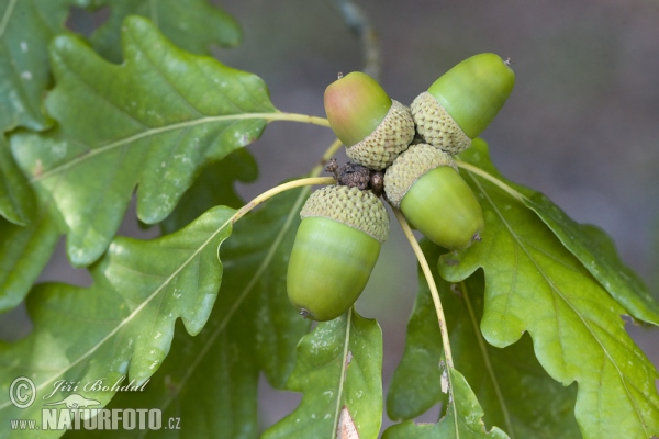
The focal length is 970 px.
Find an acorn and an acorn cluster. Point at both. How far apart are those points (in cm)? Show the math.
Acorn: pixel (335, 250), depth ≈ 18.6 cm
Acorn cluster: pixel (394, 175), depth ≈ 19.5 cm
Difference across the image ≈ 1.9 cm
Depth difference = 19.5 − 18.6 = 0.9 cm
Distance = √(difference across the image² + depth difference²) = √(1.9² + 0.9²) = 2.1 cm
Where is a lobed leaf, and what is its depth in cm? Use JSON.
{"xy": [134, 131], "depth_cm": 22.2}
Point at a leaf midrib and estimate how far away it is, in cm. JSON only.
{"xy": [144, 136], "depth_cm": 22.2}
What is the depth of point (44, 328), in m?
0.216
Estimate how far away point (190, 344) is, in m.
0.229
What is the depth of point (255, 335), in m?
0.233
